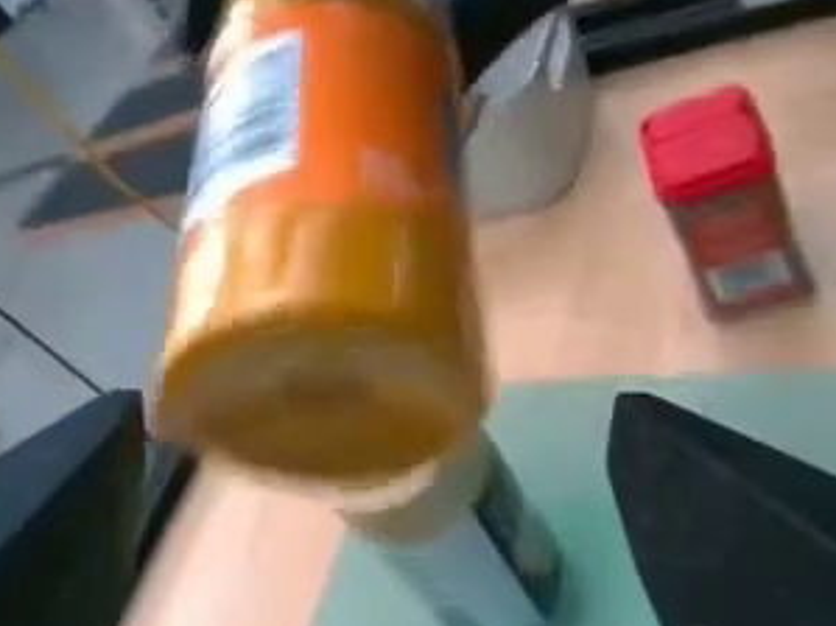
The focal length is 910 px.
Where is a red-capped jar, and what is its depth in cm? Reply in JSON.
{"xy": [705, 138], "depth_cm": 37.5}
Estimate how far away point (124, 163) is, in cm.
327.9
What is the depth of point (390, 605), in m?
0.390
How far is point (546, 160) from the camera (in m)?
0.517
